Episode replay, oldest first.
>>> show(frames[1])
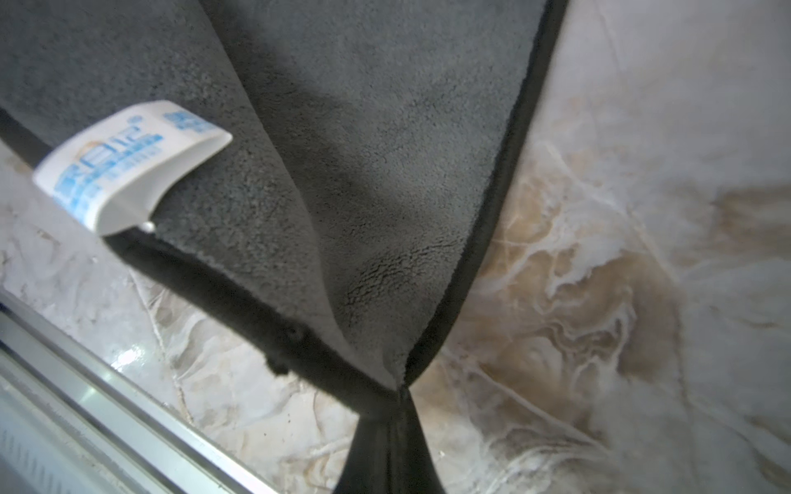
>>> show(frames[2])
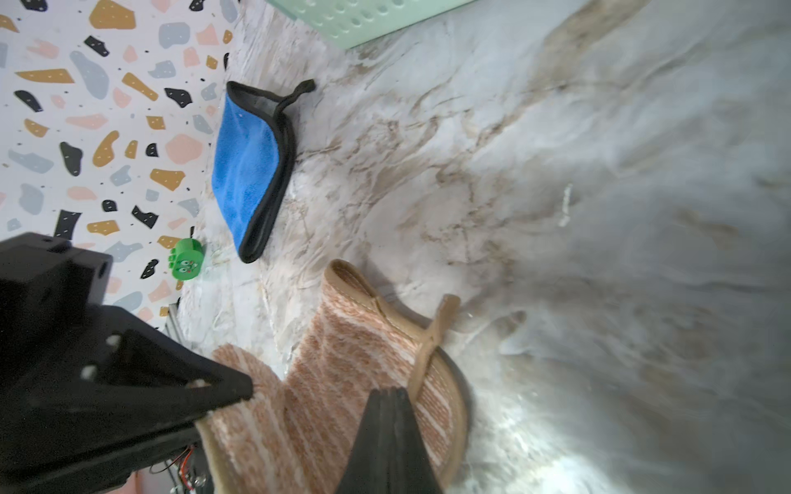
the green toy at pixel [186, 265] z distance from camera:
46 cm.
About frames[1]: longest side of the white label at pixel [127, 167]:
4 cm.
